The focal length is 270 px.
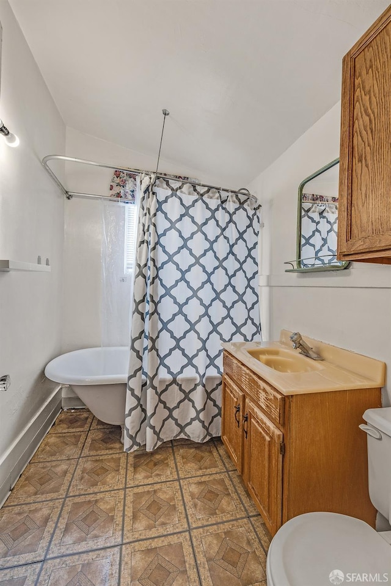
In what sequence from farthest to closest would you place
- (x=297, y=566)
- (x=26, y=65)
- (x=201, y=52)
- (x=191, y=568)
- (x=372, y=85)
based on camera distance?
(x=26, y=65) → (x=201, y=52) → (x=191, y=568) → (x=372, y=85) → (x=297, y=566)

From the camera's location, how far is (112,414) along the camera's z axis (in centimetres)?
202

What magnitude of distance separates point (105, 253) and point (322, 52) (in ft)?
6.08

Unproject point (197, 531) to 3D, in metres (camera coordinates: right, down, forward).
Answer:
(0.01, 1.18, 1.32)

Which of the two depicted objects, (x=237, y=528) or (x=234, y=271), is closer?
(x=237, y=528)

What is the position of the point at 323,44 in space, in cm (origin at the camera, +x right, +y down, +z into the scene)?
(58, -112, 120)

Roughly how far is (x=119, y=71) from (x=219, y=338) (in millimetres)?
1926

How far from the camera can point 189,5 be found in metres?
1.19

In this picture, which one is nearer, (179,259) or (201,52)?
(201,52)

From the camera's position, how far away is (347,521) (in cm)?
90

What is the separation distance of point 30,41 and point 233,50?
4.42ft

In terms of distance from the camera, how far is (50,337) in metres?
2.33

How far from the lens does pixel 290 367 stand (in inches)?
62.4

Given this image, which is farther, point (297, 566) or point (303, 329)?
point (303, 329)

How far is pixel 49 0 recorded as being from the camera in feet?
4.53

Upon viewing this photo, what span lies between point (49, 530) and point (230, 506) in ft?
3.04

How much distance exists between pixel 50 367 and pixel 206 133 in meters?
2.12

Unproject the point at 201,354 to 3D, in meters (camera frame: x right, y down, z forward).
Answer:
(0.04, 0.46, 2.00)

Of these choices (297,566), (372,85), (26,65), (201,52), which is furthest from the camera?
(26,65)

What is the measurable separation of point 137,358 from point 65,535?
37.2 inches

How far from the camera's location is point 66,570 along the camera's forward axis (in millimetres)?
1128

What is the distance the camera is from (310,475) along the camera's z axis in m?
1.10

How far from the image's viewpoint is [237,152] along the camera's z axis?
7.09 ft
